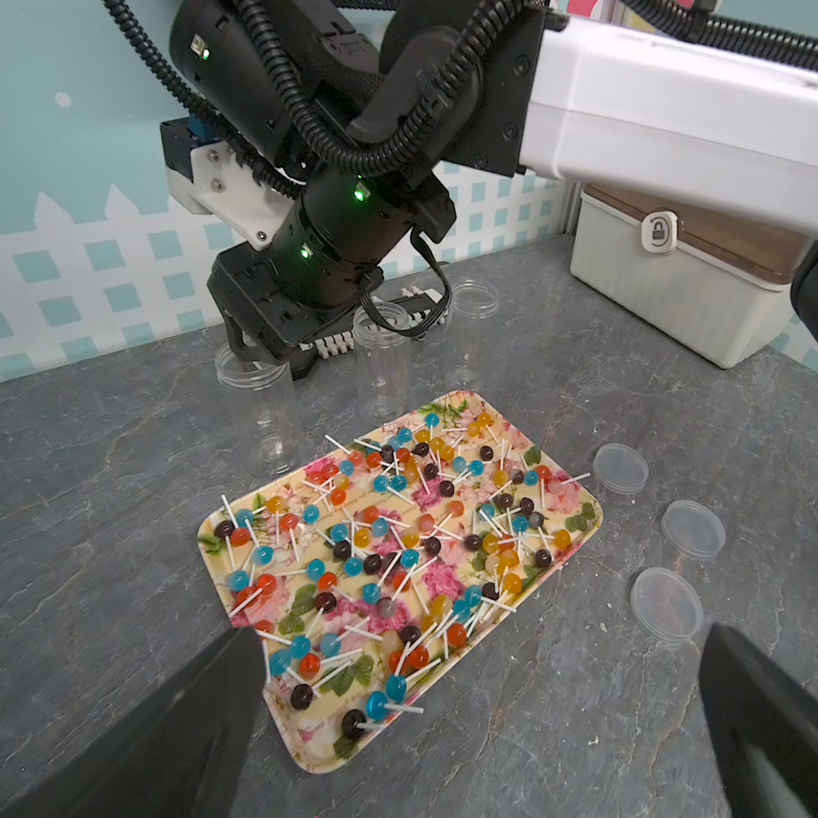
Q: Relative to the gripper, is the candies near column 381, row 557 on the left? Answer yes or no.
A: Yes
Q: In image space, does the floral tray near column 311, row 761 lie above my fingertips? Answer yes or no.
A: No.
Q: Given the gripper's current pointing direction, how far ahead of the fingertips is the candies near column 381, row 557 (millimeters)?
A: 213 mm ahead.
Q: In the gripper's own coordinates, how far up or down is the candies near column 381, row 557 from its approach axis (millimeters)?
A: For the arm to point straight at the candies near column 381, row 557, its up/down shift in the gripper's frame is 188 mm down.
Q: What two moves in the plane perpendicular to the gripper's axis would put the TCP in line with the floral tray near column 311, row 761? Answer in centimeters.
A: It's 9.9 cm left and 21.7 cm down in the gripper's frame.
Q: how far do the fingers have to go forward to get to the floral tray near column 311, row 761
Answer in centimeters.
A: 8.9 cm along the approach axis.
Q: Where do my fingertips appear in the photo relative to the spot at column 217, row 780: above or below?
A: The fingertips appear above the spot at column 217, row 780 in the photo.
